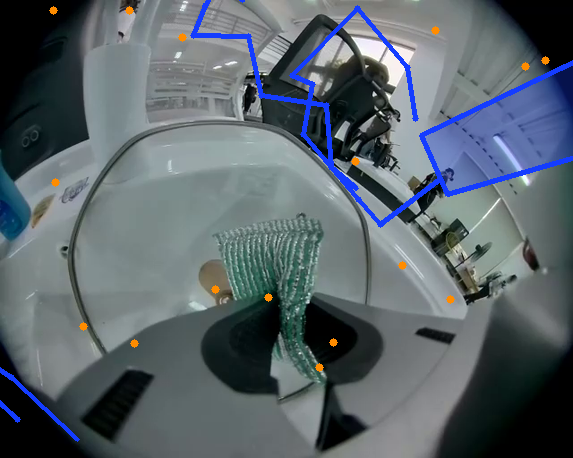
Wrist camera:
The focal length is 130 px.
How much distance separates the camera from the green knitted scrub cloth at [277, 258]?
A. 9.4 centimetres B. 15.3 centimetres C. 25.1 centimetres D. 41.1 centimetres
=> A.
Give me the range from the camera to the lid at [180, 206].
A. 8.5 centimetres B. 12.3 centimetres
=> B.
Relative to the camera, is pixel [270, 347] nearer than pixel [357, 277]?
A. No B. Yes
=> B.
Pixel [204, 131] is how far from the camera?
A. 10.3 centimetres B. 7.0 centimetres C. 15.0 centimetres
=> C.
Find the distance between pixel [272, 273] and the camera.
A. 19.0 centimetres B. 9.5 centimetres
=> B.
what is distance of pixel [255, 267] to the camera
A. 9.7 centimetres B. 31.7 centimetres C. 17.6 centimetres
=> A.
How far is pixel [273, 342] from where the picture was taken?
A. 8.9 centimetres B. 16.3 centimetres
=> A.
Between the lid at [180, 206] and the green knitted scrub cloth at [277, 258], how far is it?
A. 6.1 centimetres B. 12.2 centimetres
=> B.
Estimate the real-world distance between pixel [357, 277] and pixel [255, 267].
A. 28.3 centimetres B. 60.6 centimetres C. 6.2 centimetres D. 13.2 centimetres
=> D.
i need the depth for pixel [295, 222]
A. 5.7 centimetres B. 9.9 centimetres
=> B.
